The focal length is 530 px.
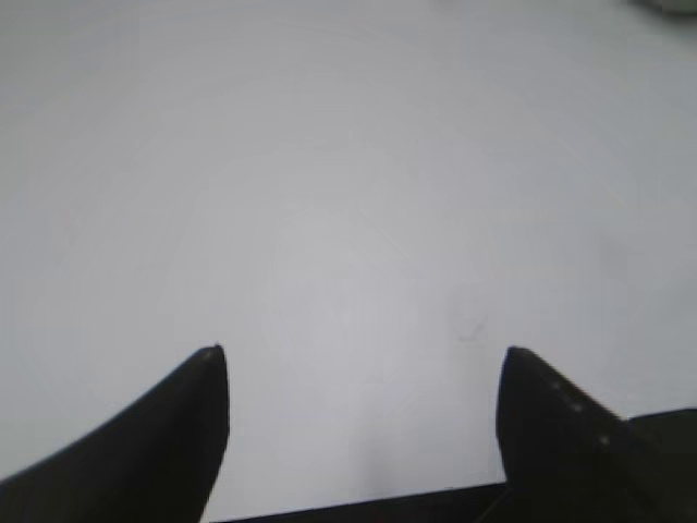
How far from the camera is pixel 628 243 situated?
0.364 metres

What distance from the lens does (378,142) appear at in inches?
15.82

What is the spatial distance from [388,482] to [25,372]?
23.8cm

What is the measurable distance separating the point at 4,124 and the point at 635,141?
47.6cm

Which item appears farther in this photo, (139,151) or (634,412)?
(139,151)

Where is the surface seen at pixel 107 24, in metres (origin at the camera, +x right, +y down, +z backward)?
(-0.202, -0.184, -0.454)

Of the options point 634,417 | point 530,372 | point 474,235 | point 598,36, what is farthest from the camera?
point 598,36

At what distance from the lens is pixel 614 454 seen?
0.076 metres

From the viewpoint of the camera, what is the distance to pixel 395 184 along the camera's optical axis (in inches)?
15.27

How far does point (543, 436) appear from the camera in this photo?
0.093m

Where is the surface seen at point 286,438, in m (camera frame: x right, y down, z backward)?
(-0.037, 0.118, -0.326)

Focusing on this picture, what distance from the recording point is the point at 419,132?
403 mm

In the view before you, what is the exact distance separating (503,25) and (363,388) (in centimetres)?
30.8

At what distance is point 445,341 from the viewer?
344 mm

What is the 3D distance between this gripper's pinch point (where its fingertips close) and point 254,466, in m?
0.229

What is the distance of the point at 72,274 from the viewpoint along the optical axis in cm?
37.1

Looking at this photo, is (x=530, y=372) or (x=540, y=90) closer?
(x=530, y=372)

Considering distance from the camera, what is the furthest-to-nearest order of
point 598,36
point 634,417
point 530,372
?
1. point 598,36
2. point 634,417
3. point 530,372

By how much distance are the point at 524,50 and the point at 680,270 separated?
201 mm

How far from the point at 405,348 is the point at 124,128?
27.0 centimetres

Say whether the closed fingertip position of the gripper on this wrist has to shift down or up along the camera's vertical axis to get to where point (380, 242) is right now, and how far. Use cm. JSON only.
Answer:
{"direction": "up", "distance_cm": 3.6}

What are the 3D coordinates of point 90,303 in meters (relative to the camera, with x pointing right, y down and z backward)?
(-0.173, 0.040, -0.362)

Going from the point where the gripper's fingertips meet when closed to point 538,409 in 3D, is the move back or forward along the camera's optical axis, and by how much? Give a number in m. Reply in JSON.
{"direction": "back", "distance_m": 0.025}

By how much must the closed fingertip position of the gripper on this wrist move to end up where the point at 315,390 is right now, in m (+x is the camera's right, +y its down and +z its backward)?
(-0.024, 0.057, -0.216)

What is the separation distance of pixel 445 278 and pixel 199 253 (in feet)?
0.559

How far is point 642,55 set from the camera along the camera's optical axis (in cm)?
42.0
